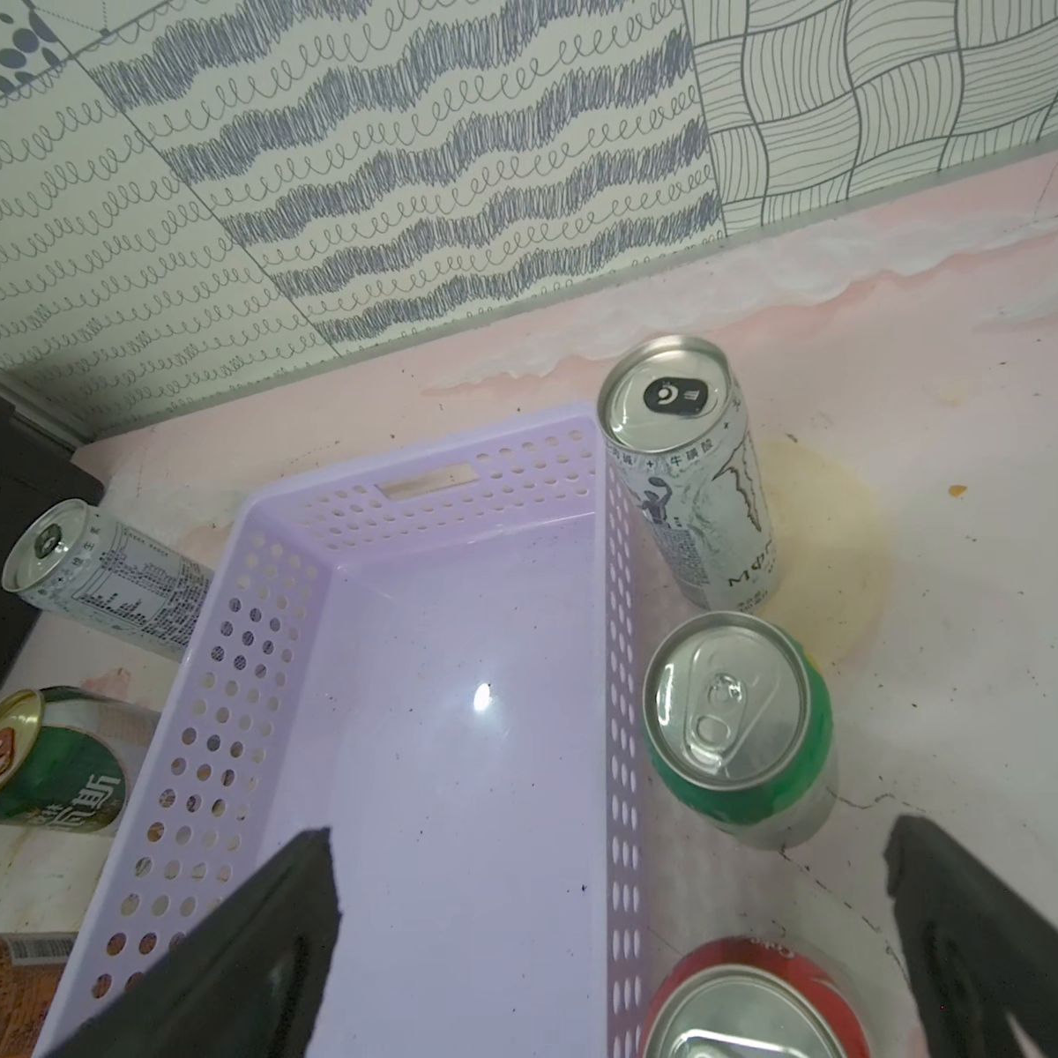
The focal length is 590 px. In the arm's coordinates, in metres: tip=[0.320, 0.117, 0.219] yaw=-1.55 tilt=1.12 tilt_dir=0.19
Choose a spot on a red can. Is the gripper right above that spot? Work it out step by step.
Red can: pixel (748, 994)
Spot straight below the gripper: (767, 935)
Gap right in the image ≈ 0.006 m, ignoring height (the point only appears left of the landing spot because of the viewpoint)
Gap up in the image ≈ -0.018 m
Image right, in the arm's axes = (cos(yaw), sin(yaw)) = (cos(-1.55), sin(-1.55)) = (0.021, -1.000)
Image up, in the arm's axes = (-sin(yaw), cos(yaw)) = (1.000, 0.021)
Move = gap right × image right + gap up × image up = 0.006 × (0.021, -1.000) + (-0.018) × (1.000, 0.021) = (-0.018, -0.006) m
Target = tip + move = (0.320, 0.117) + (-0.018, -0.006) = (0.302, 0.111) m
Distance to move = √((-0.018)² + (-0.006)²) = 0.019 m
Lined up (within 0.02 m)? 0.019 < 0.02, so yes
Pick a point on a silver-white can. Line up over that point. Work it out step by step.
Silver-white can: pixel (671, 402)
Spot straight below the gripper: (767, 935)
Gap right in the image ≈ 0.003 m
Gap up in the image ≈ 0.150 m
Image right, in the arm's axes = (cos(yaw), sin(yaw)) = (cos(-1.55), sin(-1.55)) = (0.021, -1.000)
Image up, in the arm's axes = (-sin(yaw), cos(yaw)) = (1.000, 0.021)
Move = gap right × image right + gap up × image up = 0.003 × (0.021, -1.000) + 0.150 × (1.000, 0.021) = (0.150, 0.000) m
Target = tip + move = (0.320, 0.117) + (0.150, 0.000) = (0.470, 0.117) m
Distance to move = √(0.150² + 0.000²) = 0.150 m
Lined up before moving (within 0.02 m)? 0.150 ≥ 0.02, so no
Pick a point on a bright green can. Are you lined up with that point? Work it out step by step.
Bright green can: pixel (54, 755)
Spot straight below the gripper: (767, 935)
Gap right in the image ≈ -0.339 m
Gap up in the image ≈ 0.067 m
Image right, in the arm's axes = (cos(yaw), sin(yaw)) = (cos(-1.55), sin(-1.55)) = (0.021, -1.000)
Image up, in the arm's axes = (-sin(yaw), cos(yaw)) = (1.000, 0.021)
Move = gap right × image right + gap up × image up = -0.339 × (0.021, -1.000) + 0.067 × (1.000, 0.021) = (0.060, 0.340) m
Target = tip + move = (0.320, 0.117) + (0.060, 0.340) = (0.380, 0.457) m
Distance to move = √(0.060² + 0.340²) = 0.345 m
Lined up (within 0.02 m)? 0.345 ≥ 0.02, so no
